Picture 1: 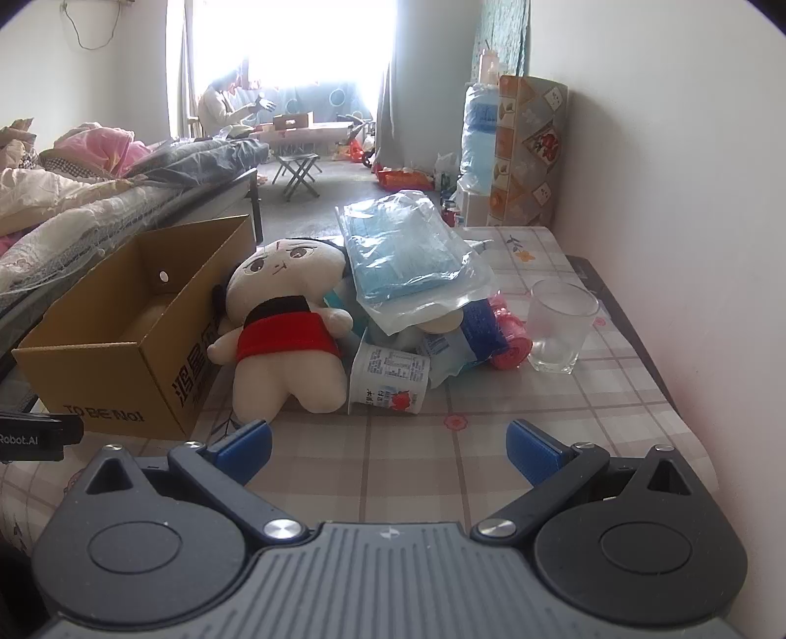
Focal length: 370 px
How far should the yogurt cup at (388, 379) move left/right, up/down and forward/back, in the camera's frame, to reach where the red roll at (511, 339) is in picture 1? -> Right: 11.7 cm; up: 3.0 cm; forward: 5.4 cm.
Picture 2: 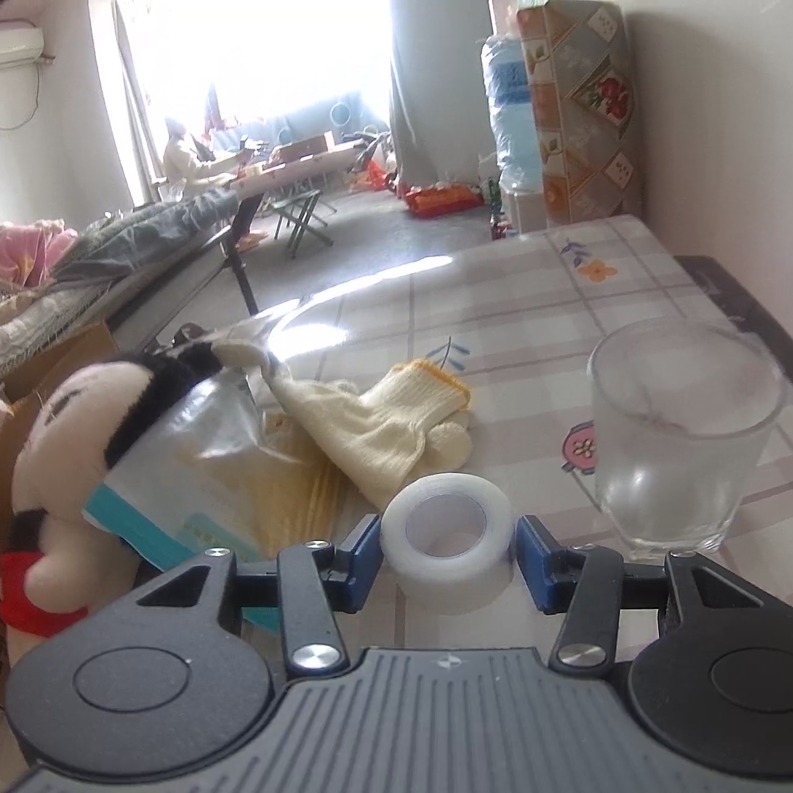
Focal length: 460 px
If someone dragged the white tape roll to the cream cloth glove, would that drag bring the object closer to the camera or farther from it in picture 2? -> Farther.
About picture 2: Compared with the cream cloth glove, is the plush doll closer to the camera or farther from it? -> Closer.
